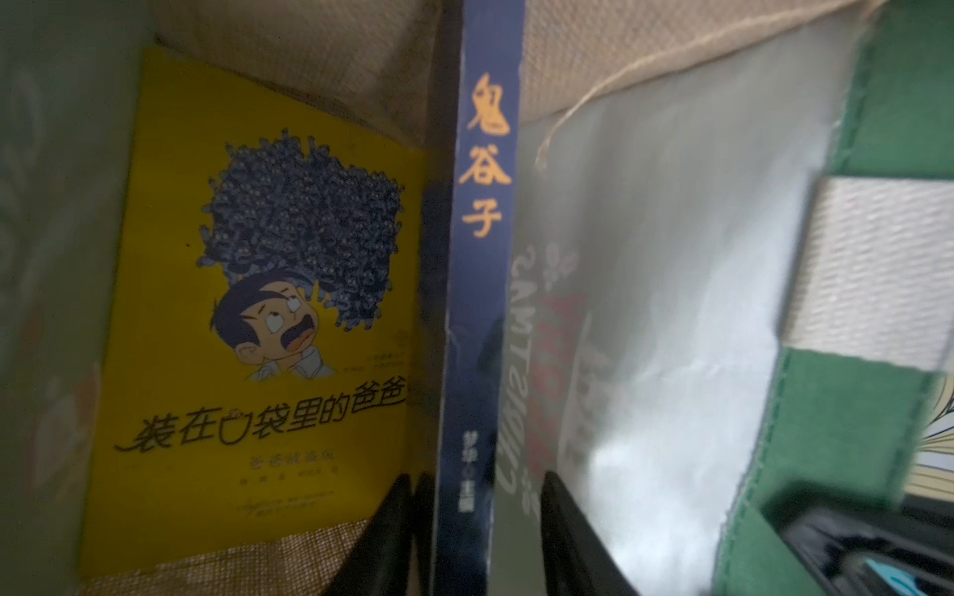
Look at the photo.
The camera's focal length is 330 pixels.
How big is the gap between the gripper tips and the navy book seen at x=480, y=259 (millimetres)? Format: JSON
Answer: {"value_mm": 64}
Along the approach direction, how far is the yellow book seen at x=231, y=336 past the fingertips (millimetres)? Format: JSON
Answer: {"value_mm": 72}
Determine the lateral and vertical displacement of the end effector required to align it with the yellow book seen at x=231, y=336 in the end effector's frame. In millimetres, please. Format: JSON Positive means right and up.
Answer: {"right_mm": -117, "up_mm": 0}
